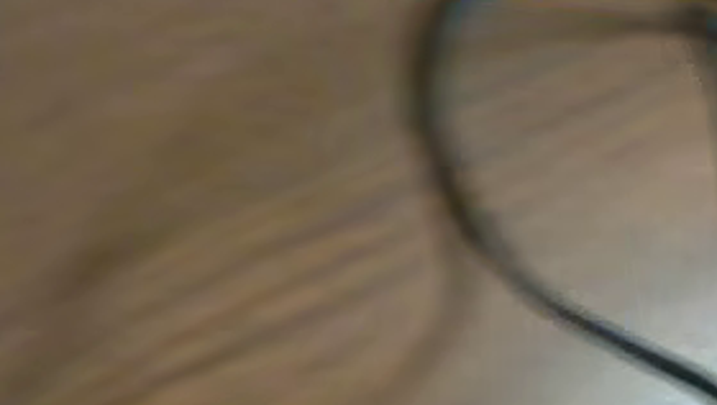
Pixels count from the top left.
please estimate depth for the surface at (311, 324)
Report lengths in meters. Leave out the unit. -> 0.242
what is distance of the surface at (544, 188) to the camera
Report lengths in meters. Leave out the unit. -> 0.276
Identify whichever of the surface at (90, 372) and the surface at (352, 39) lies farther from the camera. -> surface at (352, 39)
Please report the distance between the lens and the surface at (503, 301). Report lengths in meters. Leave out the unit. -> 0.259
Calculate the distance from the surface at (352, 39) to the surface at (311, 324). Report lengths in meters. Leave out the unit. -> 0.094
